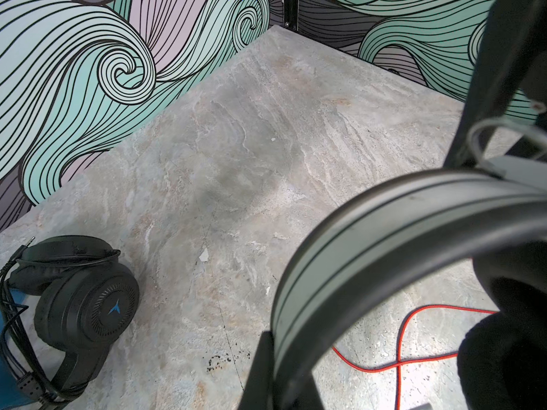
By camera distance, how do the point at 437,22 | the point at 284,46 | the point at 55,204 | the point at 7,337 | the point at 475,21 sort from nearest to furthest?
1. the point at 7,337
2. the point at 55,204
3. the point at 475,21
4. the point at 437,22
5. the point at 284,46

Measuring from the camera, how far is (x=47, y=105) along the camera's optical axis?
0.393 m

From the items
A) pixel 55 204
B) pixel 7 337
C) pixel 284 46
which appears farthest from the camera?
pixel 284 46

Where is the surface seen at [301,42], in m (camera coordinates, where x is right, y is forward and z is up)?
(0.074, 0.615, 0.399)

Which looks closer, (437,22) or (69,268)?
(69,268)

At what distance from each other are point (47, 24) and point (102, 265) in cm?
34.9

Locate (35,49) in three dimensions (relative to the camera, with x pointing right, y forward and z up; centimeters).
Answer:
(-35.4, 35.3, 21.8)

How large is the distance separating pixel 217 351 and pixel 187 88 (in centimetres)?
53.6

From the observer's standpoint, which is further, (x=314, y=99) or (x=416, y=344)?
(x=314, y=99)

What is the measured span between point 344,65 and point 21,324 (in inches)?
28.12

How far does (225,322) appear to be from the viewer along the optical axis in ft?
1.043

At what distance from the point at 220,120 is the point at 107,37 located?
22.2 cm

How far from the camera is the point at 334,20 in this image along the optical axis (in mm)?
624

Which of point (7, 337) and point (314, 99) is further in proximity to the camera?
point (314, 99)

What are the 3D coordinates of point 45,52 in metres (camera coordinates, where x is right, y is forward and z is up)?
(-0.349, 0.364, 0.219)

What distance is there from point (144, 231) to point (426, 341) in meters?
0.445

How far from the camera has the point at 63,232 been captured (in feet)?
1.304

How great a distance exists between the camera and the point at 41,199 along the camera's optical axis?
448 mm

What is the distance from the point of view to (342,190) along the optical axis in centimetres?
40.5

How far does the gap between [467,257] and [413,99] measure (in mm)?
565

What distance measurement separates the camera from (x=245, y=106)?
1.691 ft

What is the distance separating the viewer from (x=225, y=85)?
552mm

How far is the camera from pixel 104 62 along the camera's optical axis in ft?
1.387
